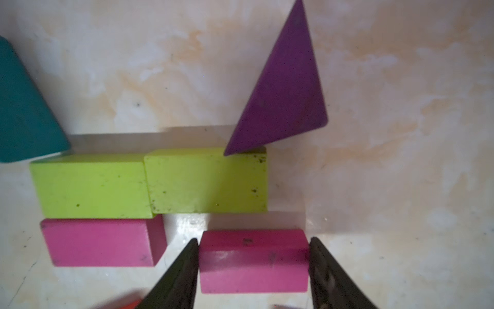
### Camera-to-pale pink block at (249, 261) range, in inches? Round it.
4 inches from the camera.

